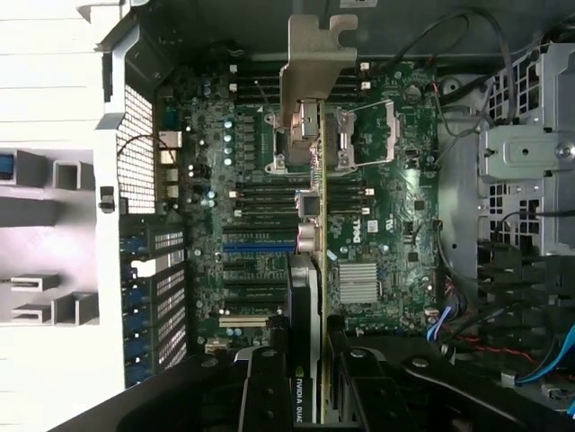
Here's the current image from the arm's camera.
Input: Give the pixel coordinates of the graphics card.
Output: (307, 271)
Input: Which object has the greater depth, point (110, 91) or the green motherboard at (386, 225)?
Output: green motherboard at (386, 225)
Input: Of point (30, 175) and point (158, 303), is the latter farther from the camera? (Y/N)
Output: N
